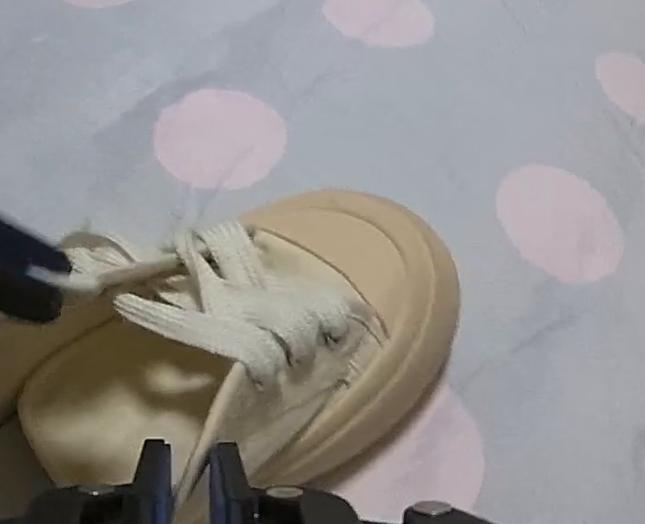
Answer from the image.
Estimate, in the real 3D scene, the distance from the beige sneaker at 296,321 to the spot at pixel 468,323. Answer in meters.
approximately 0.121 meters
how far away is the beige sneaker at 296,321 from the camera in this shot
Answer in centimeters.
approximately 20.0 centimeters
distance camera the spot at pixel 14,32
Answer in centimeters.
approximately 40.3 centimeters
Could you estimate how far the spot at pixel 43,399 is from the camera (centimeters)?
approximately 21.1 centimeters
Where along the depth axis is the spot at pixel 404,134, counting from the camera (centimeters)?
approximately 36.1 centimeters
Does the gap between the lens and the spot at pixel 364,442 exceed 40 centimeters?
no
